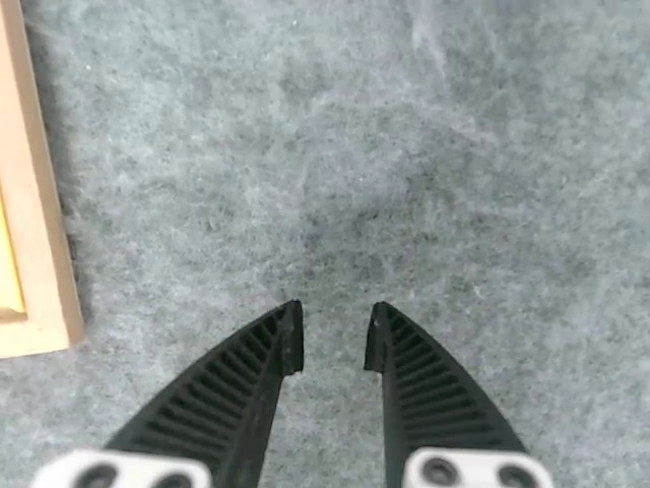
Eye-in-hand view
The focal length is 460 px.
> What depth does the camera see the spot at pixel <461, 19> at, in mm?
131
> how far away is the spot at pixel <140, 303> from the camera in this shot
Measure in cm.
13.6
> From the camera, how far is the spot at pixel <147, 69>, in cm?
12.9
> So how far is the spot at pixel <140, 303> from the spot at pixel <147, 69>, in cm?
6.7
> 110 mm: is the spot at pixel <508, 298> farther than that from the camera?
Yes
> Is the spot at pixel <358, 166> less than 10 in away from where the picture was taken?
Yes
